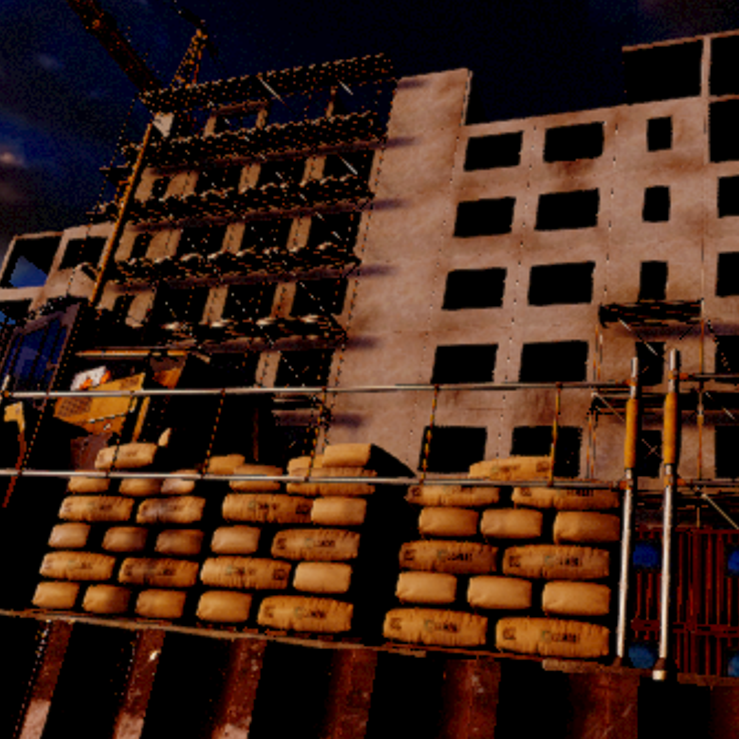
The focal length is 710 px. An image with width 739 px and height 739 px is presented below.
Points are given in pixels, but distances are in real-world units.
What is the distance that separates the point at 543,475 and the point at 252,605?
1872 millimetres

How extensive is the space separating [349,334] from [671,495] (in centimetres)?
3220

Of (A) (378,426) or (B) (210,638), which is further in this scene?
(A) (378,426)

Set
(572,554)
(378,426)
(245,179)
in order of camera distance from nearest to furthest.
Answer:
(572,554), (378,426), (245,179)

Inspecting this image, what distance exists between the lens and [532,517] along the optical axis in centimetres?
378

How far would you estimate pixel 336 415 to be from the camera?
108 feet

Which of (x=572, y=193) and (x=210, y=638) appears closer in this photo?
(x=210, y=638)

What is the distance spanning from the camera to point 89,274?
42540 mm

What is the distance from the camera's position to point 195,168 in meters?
45.0

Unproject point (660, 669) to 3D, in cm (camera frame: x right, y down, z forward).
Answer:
(111, 114, 243)

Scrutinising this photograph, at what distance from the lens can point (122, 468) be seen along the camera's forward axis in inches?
206

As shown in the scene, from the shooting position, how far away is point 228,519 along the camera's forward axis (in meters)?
4.43

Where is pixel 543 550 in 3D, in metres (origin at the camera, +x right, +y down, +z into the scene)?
(0.96, 0.99, 3.67)

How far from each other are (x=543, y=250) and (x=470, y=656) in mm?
30937

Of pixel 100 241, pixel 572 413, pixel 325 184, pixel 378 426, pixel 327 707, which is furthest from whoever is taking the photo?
pixel 100 241

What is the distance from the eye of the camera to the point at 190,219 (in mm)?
43047

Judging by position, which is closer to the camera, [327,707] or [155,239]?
[327,707]

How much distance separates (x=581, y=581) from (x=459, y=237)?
35115 mm

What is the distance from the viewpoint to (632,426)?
118 inches

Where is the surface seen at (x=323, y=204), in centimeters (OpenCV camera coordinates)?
(-210, -826, 3930)

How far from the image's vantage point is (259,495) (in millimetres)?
4419

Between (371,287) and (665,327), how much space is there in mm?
14099

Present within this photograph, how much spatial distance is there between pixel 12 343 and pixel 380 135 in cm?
3230
